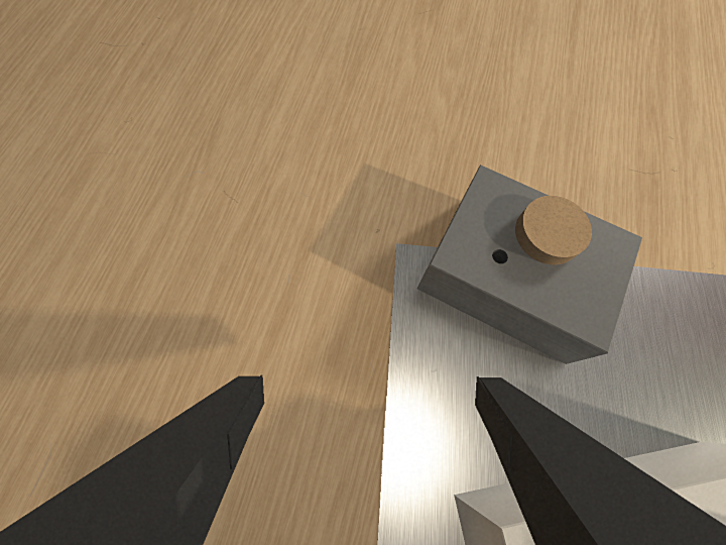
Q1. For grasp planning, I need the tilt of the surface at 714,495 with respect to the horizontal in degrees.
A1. 0

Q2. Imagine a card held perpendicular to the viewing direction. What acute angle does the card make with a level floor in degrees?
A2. 21

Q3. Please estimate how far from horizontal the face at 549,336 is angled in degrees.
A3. 90

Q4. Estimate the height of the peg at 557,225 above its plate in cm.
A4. 0.9

